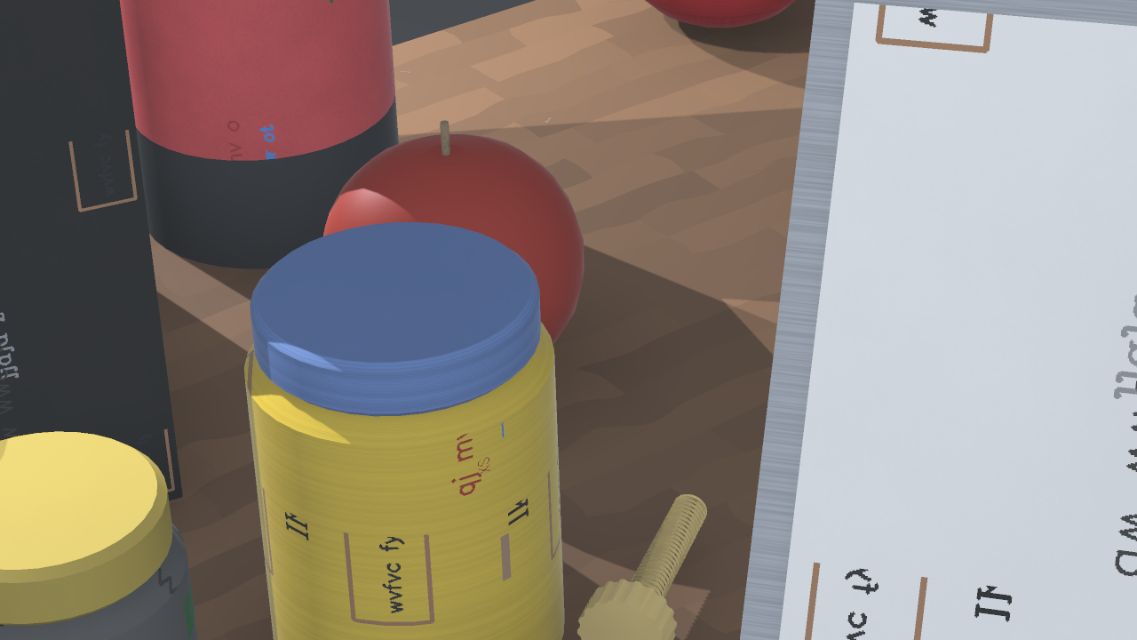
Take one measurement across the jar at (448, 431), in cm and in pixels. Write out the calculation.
Real span ≈ 7.4 cm
Opposite edges: (251, 439), (556, 428)
Apparent span = √((556 − 251)² + (439 − 428)²) = 305 px
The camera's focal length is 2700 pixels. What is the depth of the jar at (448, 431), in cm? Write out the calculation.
Depth = focal length × real span ÷ apparent span = 2700 × 7.4 ÷ 305 = 65.5 cm
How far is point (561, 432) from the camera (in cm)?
79.4
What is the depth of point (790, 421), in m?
0.613
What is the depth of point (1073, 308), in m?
0.599
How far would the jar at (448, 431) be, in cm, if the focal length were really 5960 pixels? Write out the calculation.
Depth = focal length × real span ÷ apparent span = 5960 × 7.4 ÷ 305 = 144.6 cm
